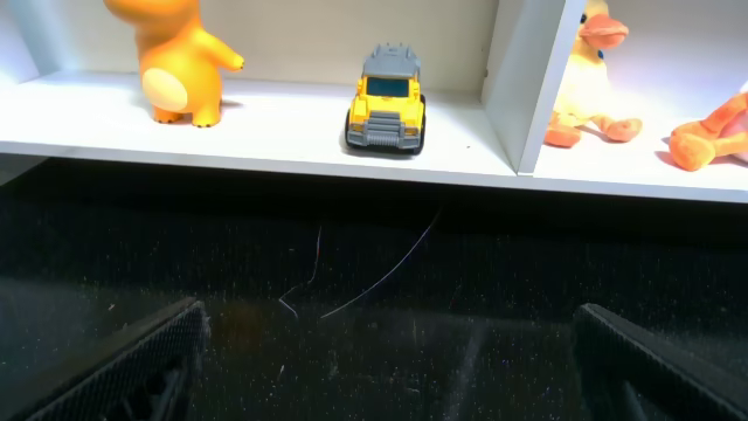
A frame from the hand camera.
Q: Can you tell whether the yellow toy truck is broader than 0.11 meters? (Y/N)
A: N.
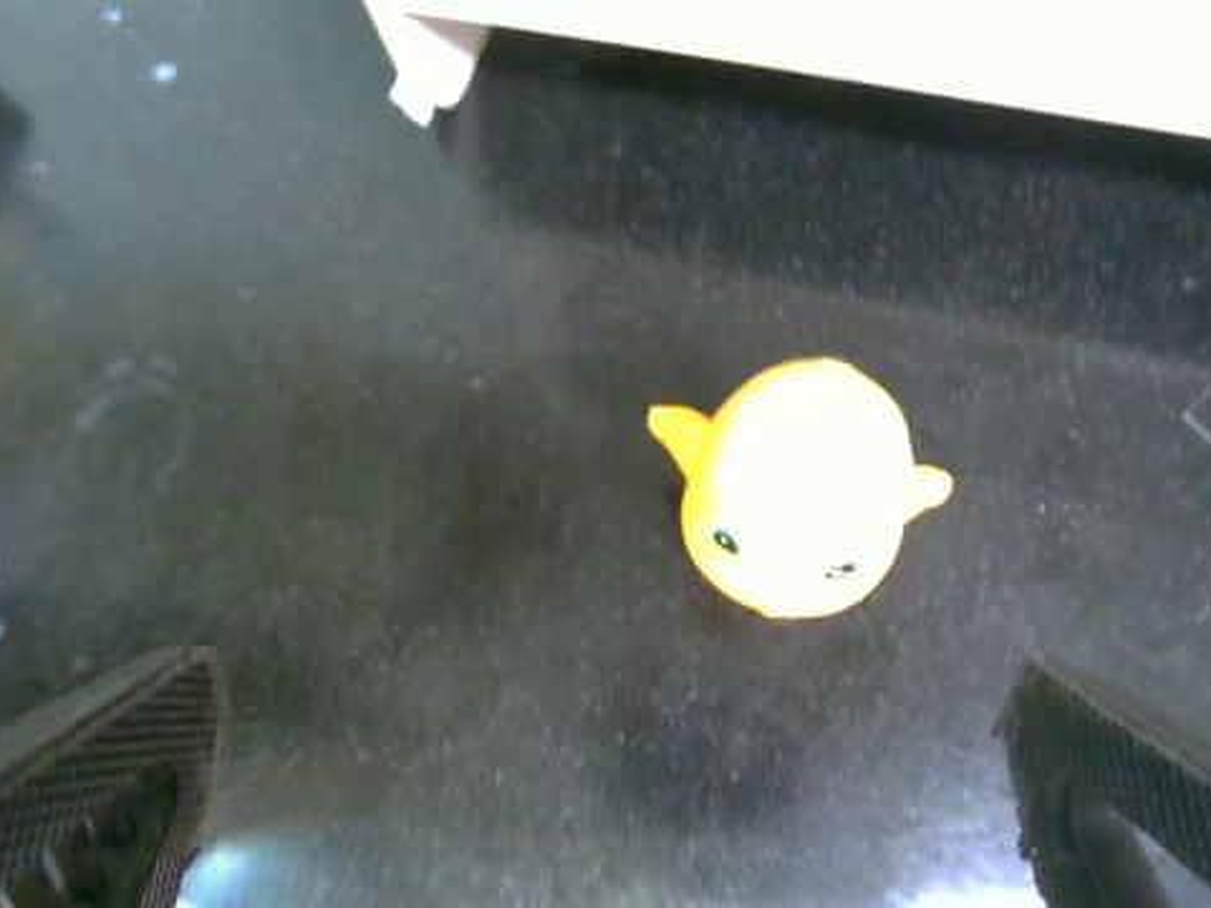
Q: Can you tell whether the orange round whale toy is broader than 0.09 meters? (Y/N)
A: N.
